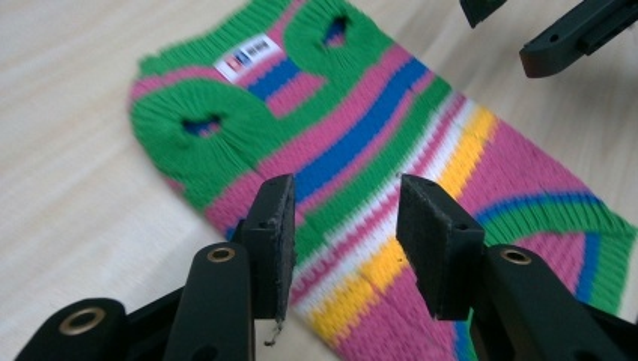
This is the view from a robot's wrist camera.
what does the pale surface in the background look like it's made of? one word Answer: Wood
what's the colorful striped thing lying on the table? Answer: It's a small knitted sweater, likely made for a pet.
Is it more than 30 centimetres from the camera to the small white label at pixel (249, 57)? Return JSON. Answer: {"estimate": false}
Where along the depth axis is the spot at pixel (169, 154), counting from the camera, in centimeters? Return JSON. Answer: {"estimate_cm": 15.5}
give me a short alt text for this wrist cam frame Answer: Striped knit pet sweater below gripper
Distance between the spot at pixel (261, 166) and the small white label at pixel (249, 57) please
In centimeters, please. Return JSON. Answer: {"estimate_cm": 7.2}
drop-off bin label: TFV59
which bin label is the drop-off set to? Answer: Bin TFV59
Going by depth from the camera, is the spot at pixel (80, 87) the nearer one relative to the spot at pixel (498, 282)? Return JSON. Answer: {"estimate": false}
